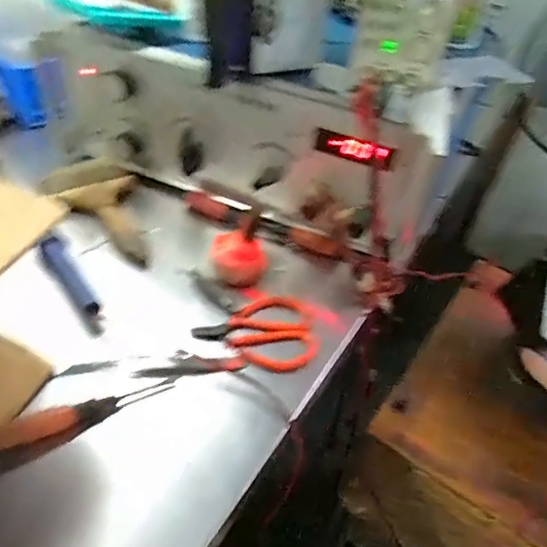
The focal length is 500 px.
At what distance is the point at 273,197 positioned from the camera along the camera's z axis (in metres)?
0.550

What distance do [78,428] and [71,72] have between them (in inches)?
16.42

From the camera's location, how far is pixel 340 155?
487 millimetres

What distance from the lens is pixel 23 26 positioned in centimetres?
65.7

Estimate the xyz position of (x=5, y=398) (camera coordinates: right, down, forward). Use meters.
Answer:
(-0.211, 0.098, 0.393)

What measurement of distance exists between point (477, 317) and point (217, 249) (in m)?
0.372

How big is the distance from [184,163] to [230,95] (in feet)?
0.377

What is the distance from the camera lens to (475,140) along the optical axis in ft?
2.391

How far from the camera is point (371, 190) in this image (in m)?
0.488

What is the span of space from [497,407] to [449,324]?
0.143m

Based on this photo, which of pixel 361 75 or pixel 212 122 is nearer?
pixel 361 75

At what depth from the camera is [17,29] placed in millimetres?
664

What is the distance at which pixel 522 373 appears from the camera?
21.13 inches

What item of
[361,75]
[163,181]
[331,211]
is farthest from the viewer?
[163,181]

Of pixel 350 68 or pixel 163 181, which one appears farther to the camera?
pixel 163 181

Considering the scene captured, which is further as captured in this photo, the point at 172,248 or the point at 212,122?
the point at 172,248

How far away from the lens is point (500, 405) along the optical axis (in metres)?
0.525

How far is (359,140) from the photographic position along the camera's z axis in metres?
0.463

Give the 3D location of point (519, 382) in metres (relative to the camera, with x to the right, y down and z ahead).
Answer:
(0.264, 0.116, 0.534)

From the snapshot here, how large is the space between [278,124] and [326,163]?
60 millimetres

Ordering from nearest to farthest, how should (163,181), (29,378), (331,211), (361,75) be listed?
1. (29,378)
2. (361,75)
3. (331,211)
4. (163,181)

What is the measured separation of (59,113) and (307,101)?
1.102 ft

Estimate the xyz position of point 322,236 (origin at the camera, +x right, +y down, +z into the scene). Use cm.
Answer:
(5.3, -4.0, 53.8)
